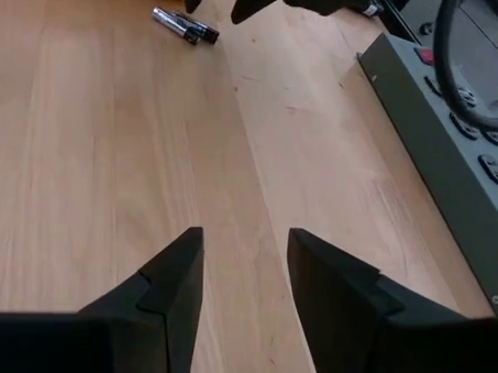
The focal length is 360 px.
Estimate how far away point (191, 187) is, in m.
0.21
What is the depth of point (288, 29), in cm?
38.1
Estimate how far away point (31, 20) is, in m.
0.23
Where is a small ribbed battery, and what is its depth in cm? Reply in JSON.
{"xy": [162, 17], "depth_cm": 29.0}
